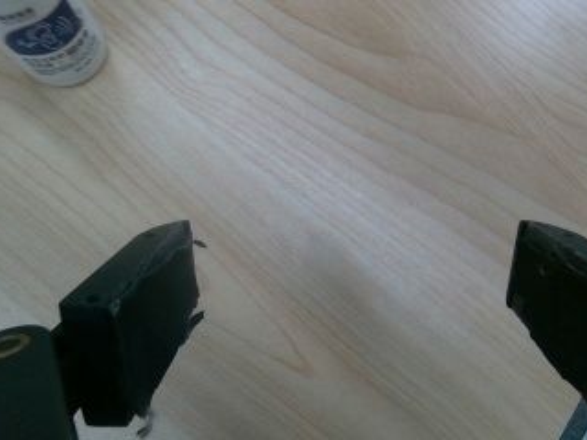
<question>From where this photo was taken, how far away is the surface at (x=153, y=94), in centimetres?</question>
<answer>Approx. 16 cm.</answer>
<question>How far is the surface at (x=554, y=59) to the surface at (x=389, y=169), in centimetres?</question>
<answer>Approx. 10 cm.</answer>
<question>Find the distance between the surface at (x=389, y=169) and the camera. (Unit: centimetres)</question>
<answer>Approx. 16 cm.</answer>
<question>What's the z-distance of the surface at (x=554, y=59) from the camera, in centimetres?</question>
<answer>Approx. 18 cm.</answer>
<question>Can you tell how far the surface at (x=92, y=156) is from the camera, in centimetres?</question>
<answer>Approx. 15 cm.</answer>
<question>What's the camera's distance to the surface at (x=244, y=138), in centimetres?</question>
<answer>Approx. 16 cm.</answer>
